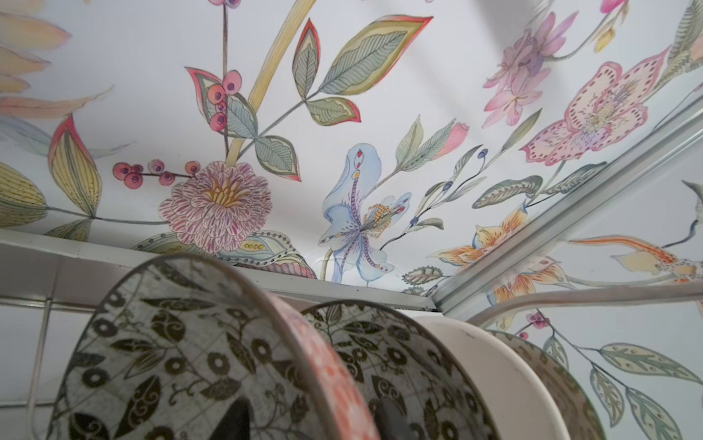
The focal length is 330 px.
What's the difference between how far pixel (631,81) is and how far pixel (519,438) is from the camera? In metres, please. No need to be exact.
0.24

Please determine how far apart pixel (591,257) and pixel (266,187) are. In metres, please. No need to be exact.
0.50

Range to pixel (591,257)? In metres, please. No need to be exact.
0.53

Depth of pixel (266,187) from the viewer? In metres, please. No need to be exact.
0.27

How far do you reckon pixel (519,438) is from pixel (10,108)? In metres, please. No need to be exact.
0.29

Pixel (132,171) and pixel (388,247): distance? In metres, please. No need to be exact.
0.32

